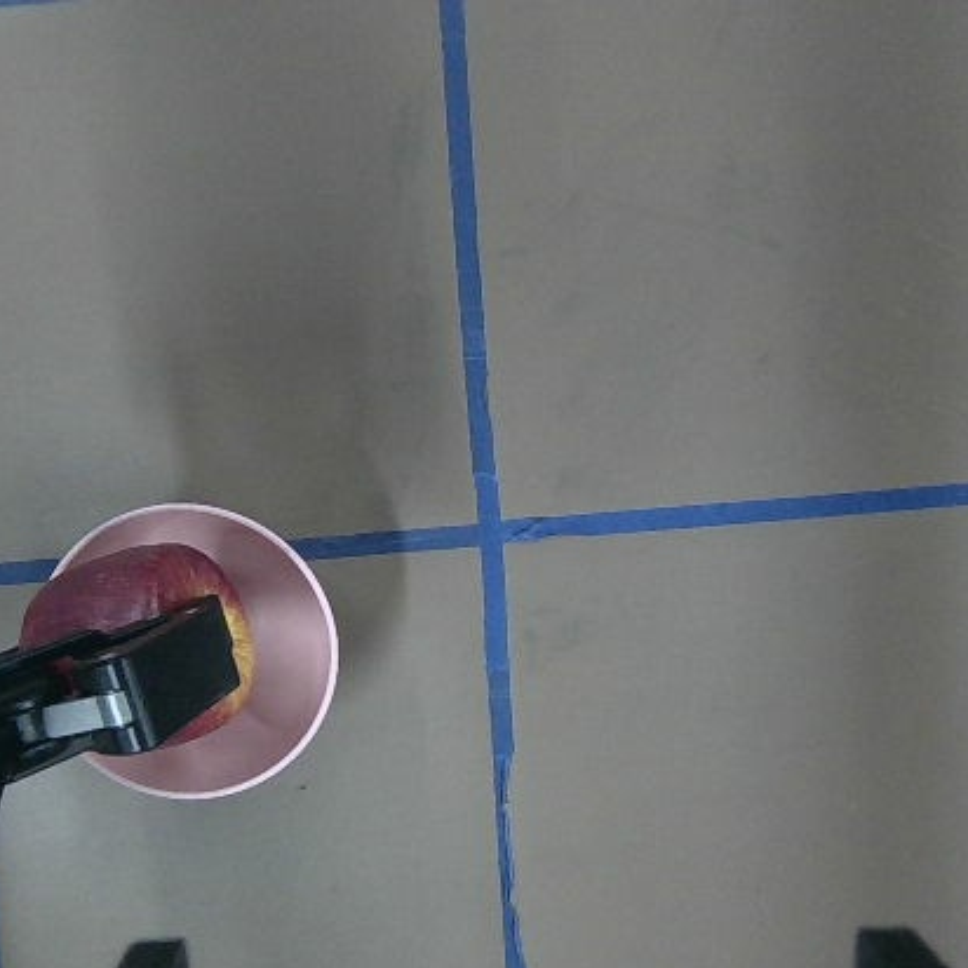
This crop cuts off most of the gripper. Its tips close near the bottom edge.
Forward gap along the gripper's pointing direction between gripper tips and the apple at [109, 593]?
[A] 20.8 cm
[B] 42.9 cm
[A]

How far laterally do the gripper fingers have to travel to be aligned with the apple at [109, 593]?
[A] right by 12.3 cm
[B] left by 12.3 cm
[B]

